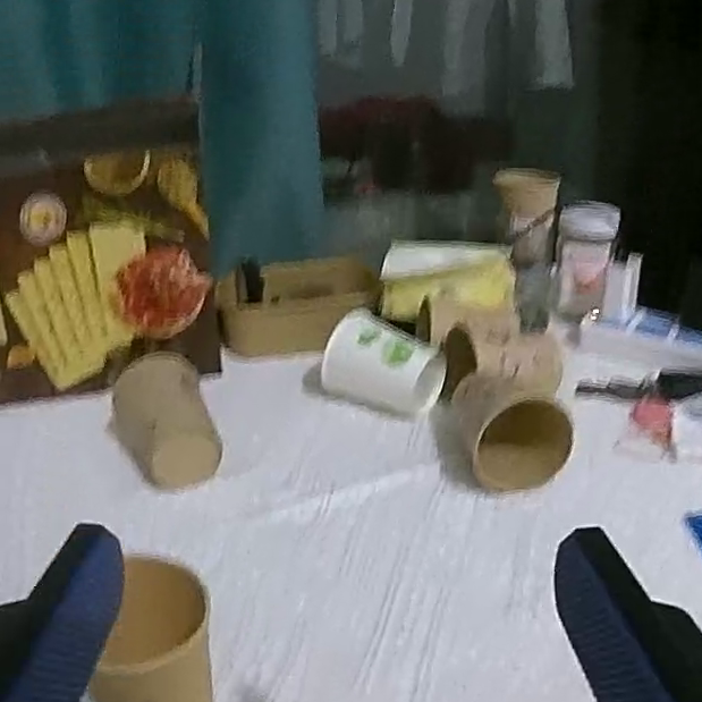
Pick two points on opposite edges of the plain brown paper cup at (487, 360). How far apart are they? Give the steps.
Actual span ≈ 10.0 cm
Endpoints: (446, 362), (562, 359)
Span in the image = √((562 - 446)² + (362 - 359)²) = 116 px
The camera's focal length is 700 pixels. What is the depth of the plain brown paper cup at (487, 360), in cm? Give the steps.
Depth = focal length · actual span / span in the image = 700 · 10.0 / 116 = 60.3 cm
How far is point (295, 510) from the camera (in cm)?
47.8
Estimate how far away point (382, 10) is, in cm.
127.1
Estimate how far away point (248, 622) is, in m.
0.380
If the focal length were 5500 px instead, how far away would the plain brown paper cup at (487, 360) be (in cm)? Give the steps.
Depth = focal length · actual span / span in the image = 5500 · 10.0 / 116 = 474.1 cm
